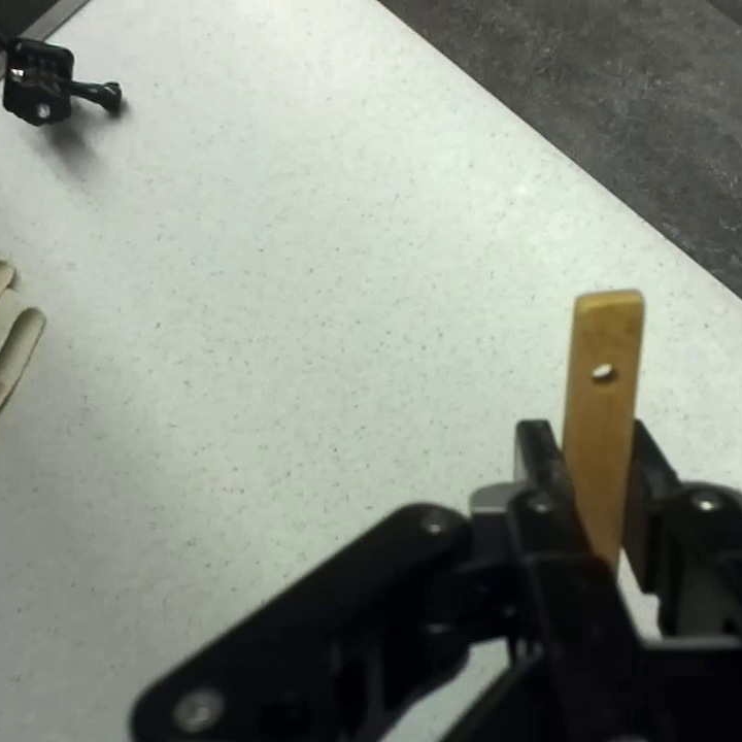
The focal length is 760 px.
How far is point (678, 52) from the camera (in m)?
1.364
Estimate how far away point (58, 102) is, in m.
0.434
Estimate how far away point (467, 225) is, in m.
0.387
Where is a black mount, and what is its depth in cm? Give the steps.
Position in the image: (38, 82)
Opposite edges: (60, 120), (67, 48)
Size in the image = √((67 - 60)² + (120 - 48)²) = 72 px
Physical size ≈ 4.4 cm
Distance from the camera = focal length · physical size / size in the image = 760 · 4.4 / 72 = 46.4 cm
